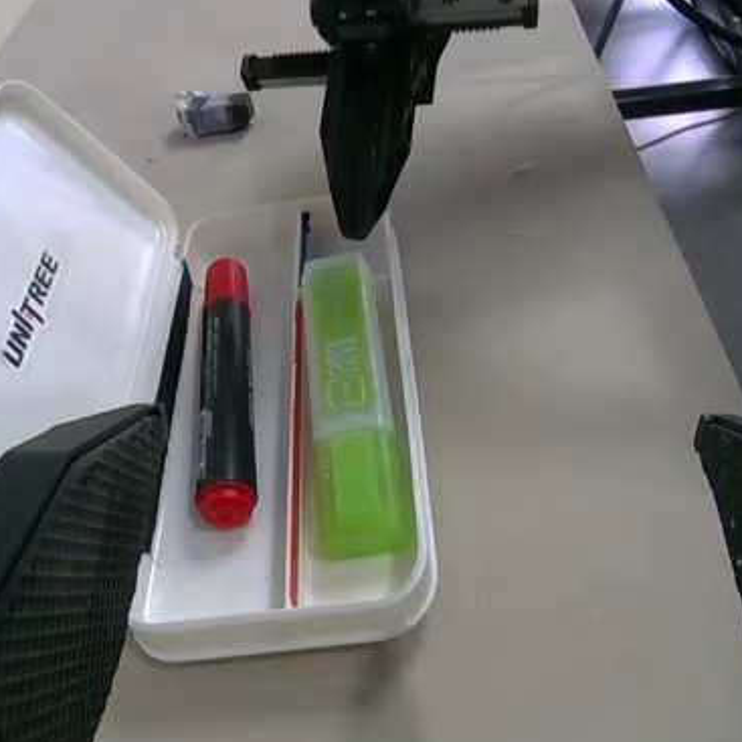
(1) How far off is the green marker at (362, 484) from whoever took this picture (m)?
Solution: 0.232 meters
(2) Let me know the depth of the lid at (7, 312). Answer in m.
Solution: 0.239 meters
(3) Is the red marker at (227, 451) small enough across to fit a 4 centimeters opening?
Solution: Yes
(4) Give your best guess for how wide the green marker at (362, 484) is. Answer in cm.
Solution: 2.4 centimeters
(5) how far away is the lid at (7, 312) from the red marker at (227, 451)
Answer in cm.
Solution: 7.8 centimeters
